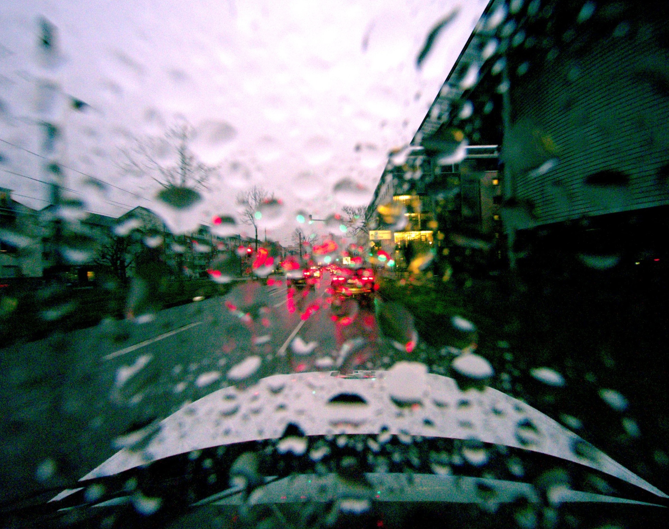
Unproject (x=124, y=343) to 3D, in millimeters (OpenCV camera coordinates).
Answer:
(-4275, 1598, 5910)

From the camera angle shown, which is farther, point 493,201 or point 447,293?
point 493,201

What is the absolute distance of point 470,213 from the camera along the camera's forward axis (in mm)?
52196

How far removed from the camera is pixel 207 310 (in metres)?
10.5

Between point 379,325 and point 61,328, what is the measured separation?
9.18 meters

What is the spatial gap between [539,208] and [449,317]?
17526mm

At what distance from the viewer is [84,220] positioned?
2169 inches

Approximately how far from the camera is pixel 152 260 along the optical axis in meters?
68.9

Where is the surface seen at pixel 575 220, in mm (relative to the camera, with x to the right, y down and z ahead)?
(15491, -2785, 16878)

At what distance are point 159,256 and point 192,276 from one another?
559 inches

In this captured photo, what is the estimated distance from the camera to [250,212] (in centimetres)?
2917

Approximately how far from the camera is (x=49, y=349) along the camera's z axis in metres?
5.64

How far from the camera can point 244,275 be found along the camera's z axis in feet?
189

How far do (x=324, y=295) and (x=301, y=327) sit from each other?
3810 mm

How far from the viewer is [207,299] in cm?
1403

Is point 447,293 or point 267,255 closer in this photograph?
point 447,293

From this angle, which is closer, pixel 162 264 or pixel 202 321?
pixel 202 321

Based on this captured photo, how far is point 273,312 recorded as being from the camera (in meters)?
9.52

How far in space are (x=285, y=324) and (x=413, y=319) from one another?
11.1 feet

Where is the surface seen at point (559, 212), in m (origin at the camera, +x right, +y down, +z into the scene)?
(14.47, -3.27, 17.02)

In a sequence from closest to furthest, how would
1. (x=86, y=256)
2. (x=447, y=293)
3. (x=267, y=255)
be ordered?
(x=447, y=293) → (x=267, y=255) → (x=86, y=256)

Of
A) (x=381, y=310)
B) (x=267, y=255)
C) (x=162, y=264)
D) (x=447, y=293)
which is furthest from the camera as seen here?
(x=162, y=264)

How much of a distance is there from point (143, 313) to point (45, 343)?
11.7ft
